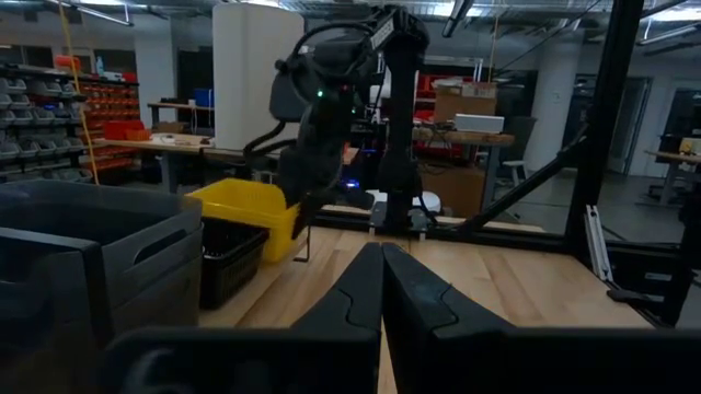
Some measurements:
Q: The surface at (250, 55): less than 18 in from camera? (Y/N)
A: N
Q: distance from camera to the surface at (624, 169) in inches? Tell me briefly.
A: Estimated at 188.9 in.
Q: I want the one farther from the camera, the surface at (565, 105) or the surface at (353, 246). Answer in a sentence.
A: My answer is the surface at (565, 105).
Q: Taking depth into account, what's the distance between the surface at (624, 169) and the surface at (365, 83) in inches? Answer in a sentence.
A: That's roughly 224.5 in.
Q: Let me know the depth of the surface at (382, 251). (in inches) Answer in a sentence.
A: Its depth is about 3.9 in.
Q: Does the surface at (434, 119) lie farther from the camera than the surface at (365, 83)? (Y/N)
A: Y
